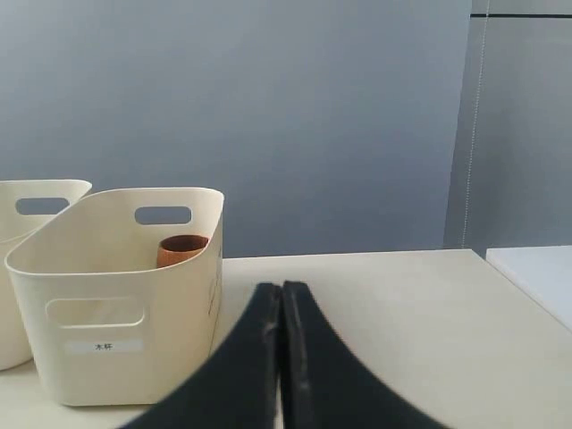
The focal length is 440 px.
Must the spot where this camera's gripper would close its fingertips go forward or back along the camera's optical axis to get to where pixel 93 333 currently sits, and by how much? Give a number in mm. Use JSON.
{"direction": "forward", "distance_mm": 260}

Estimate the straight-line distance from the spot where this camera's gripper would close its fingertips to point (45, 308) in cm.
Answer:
32.6

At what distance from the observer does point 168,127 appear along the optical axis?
91.5 cm

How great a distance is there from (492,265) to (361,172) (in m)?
0.368

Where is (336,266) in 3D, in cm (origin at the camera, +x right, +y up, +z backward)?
(7.9, -11.0, -66.9)

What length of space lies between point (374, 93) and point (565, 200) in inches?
21.11

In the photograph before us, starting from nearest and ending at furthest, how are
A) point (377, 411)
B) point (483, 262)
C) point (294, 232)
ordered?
1. point (377, 411)
2. point (483, 262)
3. point (294, 232)

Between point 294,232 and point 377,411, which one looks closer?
point 377,411

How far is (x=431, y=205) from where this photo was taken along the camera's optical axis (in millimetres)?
1027

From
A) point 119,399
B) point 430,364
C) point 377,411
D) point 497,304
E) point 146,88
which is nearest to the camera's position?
point 377,411

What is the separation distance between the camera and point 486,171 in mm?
1005

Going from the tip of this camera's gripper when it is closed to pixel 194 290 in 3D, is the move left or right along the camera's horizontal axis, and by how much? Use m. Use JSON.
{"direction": "left", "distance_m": 0.080}

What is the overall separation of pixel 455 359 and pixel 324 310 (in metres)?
0.159

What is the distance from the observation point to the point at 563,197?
3.425 feet

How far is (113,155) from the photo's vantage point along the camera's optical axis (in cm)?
92.5

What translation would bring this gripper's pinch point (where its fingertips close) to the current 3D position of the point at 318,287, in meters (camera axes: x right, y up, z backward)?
(0.048, -0.097, -0.492)

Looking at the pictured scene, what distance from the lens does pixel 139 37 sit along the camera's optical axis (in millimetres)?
855

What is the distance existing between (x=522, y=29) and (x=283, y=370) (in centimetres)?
103.4

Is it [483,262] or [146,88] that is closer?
[483,262]

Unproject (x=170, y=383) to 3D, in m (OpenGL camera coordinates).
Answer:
(-0.104, -0.173, -0.405)

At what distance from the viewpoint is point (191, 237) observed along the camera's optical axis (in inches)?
22.81

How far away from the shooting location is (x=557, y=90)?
37.96 inches

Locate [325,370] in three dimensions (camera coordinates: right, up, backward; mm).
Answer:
(7, -30, -76)

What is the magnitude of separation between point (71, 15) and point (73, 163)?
0.943 feet

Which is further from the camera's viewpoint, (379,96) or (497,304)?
(379,96)

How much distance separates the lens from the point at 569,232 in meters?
1.075

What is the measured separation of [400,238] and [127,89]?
0.686 meters
